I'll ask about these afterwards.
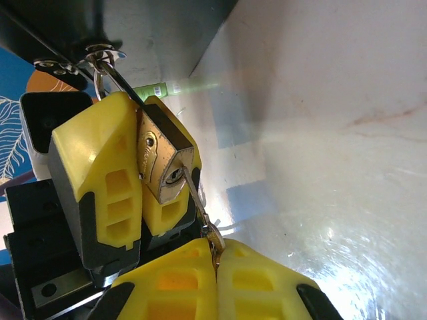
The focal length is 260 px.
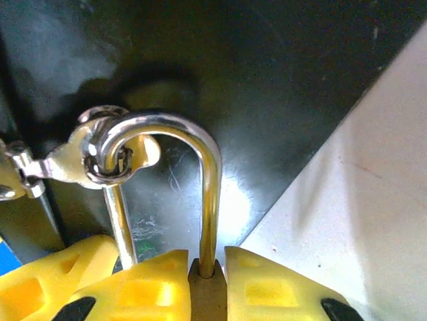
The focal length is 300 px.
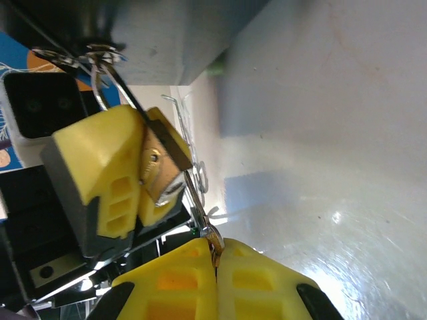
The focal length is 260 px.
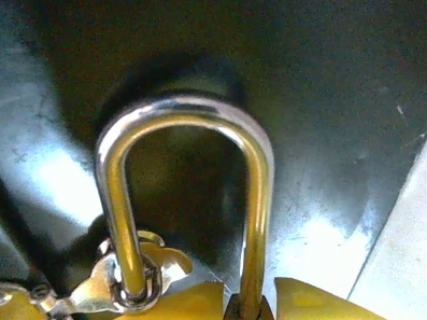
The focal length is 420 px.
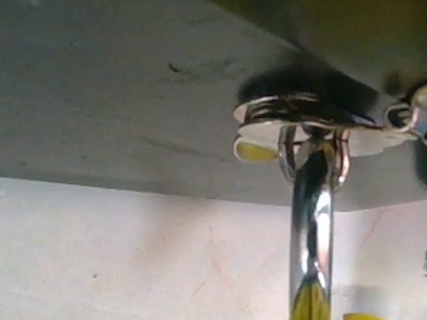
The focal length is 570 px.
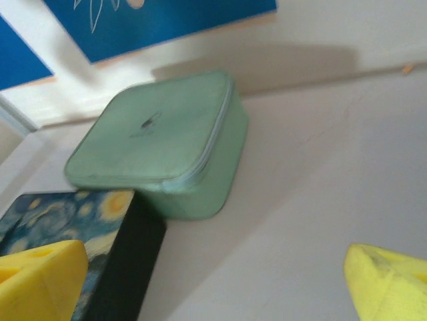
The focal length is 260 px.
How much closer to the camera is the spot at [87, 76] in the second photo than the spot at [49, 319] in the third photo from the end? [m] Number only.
0.040
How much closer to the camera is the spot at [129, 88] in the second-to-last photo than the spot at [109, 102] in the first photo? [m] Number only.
0.027
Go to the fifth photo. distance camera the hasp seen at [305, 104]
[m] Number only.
0.070
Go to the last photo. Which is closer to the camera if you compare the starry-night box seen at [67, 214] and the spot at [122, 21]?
starry-night box seen at [67, 214]
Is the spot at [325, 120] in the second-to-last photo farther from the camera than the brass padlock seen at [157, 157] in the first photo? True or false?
false
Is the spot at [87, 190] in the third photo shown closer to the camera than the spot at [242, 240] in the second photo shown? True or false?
true
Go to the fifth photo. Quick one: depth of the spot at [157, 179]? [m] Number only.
0.122
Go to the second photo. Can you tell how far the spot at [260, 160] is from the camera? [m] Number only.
0.086
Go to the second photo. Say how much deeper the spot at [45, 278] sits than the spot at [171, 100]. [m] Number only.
0.024
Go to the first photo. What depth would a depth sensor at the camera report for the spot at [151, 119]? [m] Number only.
0.092
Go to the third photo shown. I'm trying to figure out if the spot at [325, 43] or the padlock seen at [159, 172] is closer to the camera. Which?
spot at [325, 43]
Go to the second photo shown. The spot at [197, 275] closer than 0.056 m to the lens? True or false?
false
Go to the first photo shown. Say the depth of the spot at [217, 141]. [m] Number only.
0.188
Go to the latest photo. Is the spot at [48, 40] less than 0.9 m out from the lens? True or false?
true
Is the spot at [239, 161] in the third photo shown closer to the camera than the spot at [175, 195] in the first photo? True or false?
false
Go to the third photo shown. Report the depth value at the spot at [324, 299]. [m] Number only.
0.058
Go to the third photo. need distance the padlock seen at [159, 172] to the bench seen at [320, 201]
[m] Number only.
0.064
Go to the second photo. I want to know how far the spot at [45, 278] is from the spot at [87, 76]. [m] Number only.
0.066
